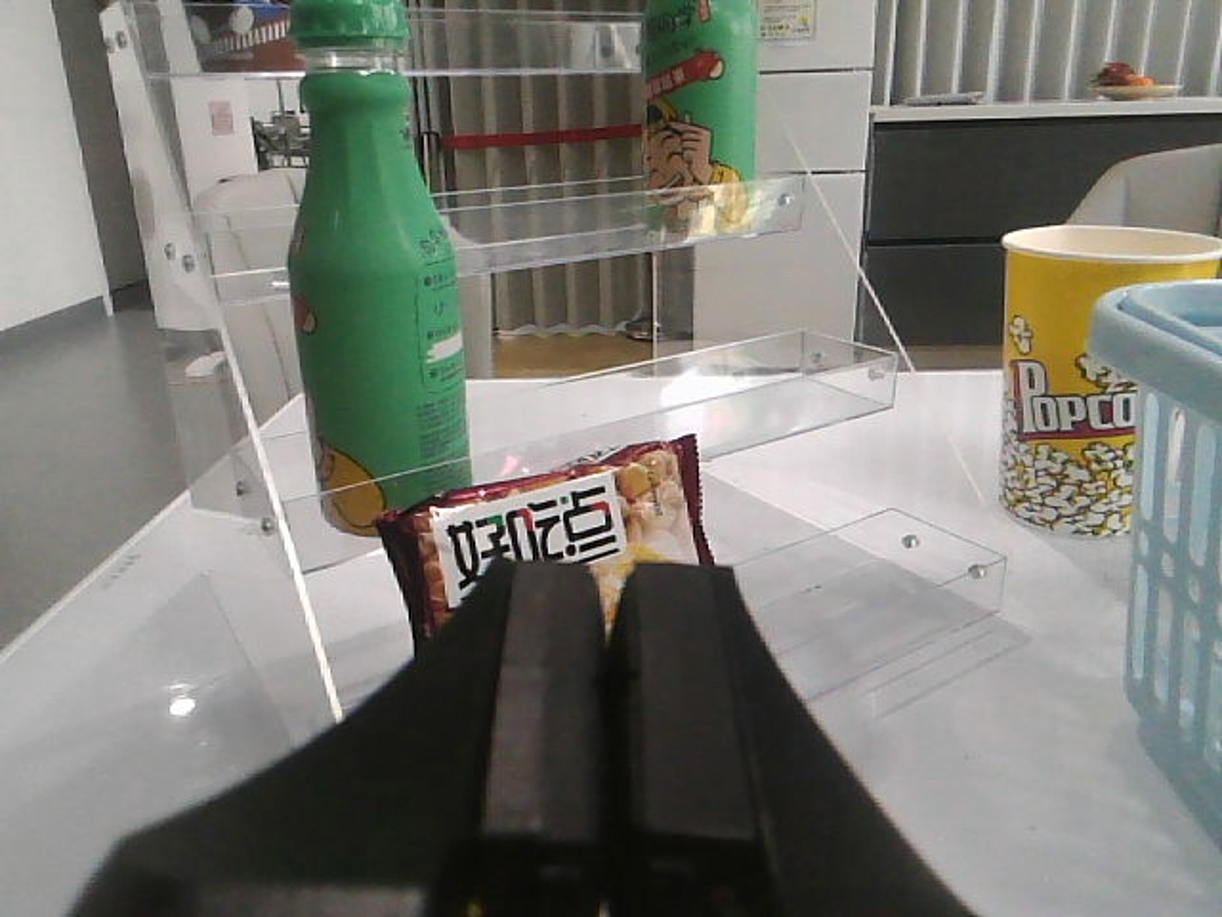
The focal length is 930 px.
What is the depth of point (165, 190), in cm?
41.8
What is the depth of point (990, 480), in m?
0.668
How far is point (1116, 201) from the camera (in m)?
1.558
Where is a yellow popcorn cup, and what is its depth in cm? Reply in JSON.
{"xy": [1072, 409], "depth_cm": 55.6}
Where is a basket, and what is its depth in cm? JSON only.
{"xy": [1156, 333], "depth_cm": 32.6}
